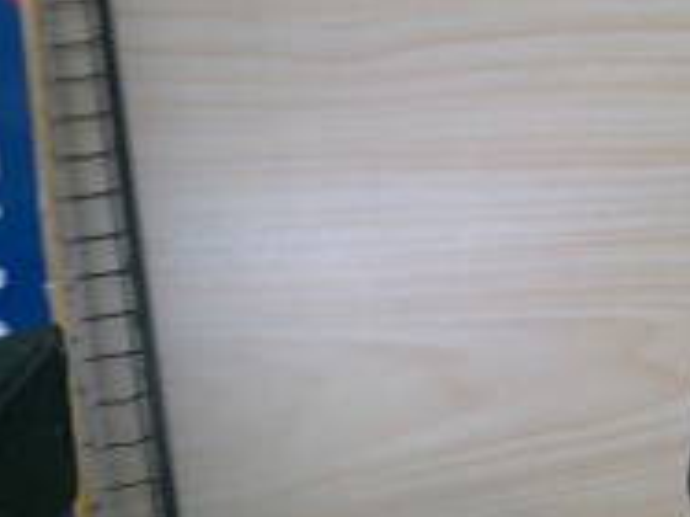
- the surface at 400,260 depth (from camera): 27 cm.
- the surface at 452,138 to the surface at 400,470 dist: 12 cm.
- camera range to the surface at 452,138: 29 cm.
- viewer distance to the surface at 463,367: 27 cm.
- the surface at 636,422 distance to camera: 28 cm.
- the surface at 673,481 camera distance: 28 cm.
